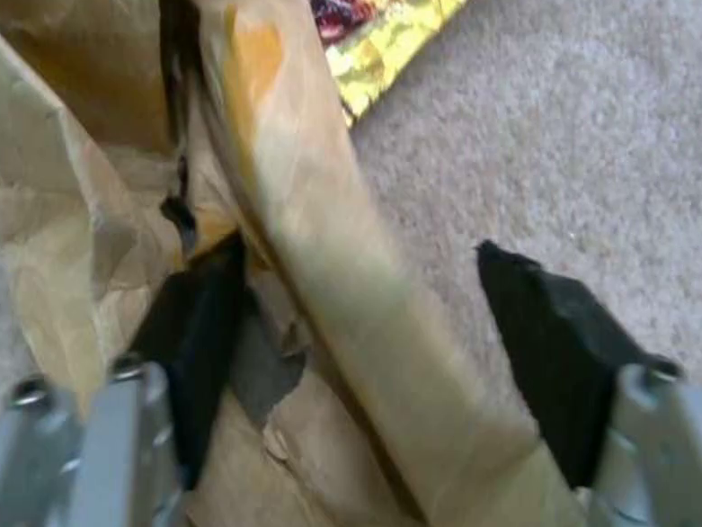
Q1. Depth estimate for the wrapper at column 397, row 0, please.
(A) 0.22 m
(B) 0.32 m
(C) 0.16 m
(D) 0.47 m
A1. (C) 0.16 m

Q2. Depth estimate for pixel column 511, row 224, please.
(A) 0.08 m
(B) 0.15 m
(C) 0.27 m
A2. (B) 0.15 m

Q3. Depth estimate for pixel column 586, row 186, please.
(A) 0.16 m
(B) 0.39 m
(C) 0.59 m
(D) 0.25 m
A3. (A) 0.16 m

Q4. Depth estimate for pixel column 642, row 263, please.
(A) 0.08 m
(B) 0.16 m
A4. (B) 0.16 m

Q5. Depth estimate for pixel column 368, row 80, please.
(A) 0.15 m
(B) 0.08 m
(C) 0.02 m
(D) 0.04 m
A5. (A) 0.15 m

Q6. Depth estimate for pixel column 518, row 37, please.
(A) 0.18 m
(B) 0.08 m
(C) 0.04 m
A6. (A) 0.18 m

Q7. Depth of pixel column 439, row 251 from the viewer?
(A) 0.14 m
(B) 0.09 m
A7. (A) 0.14 m

Q8. Estimate how far the wrapper at column 397, row 0 lies from pixel column 518, row 37 in the physical scene.
(A) 0.12 m
(B) 0.06 m
A8. (B) 0.06 m

